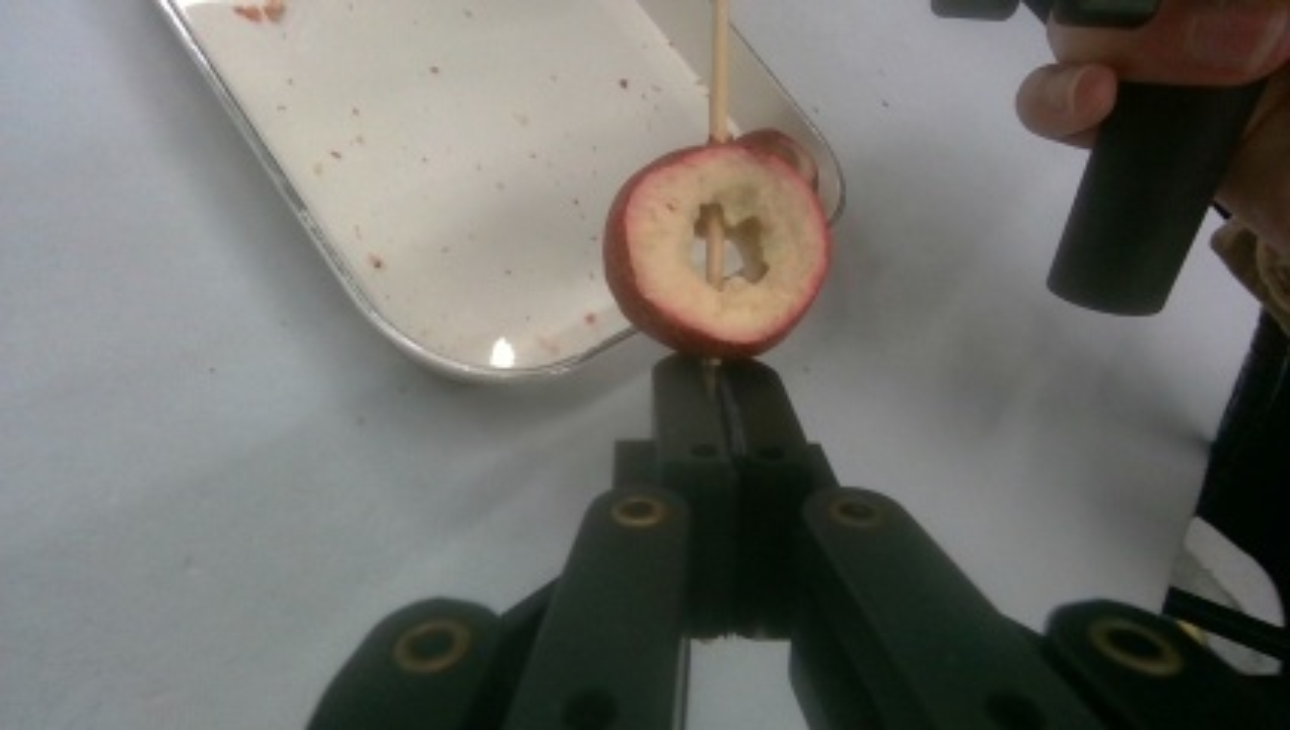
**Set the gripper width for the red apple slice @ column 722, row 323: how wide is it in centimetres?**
3.0

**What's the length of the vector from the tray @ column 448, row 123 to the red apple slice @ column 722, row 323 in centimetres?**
10.9

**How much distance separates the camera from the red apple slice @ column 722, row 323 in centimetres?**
8.7

